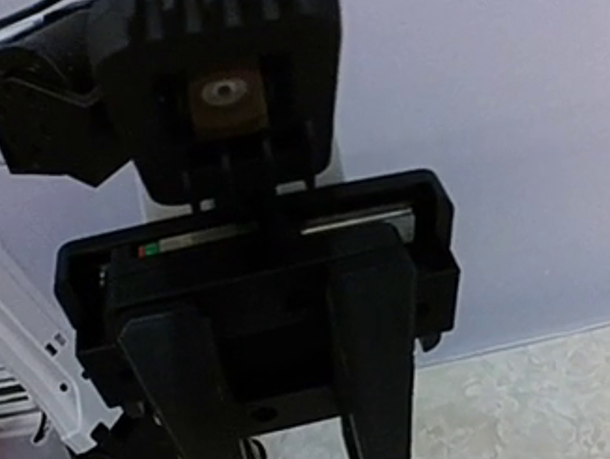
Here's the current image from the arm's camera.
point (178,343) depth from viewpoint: 13.1 centimetres.
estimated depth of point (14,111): 23.4 centimetres.
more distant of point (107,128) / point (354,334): Point (107,128).
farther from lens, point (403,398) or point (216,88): Point (403,398).
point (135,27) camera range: 8.0 centimetres.
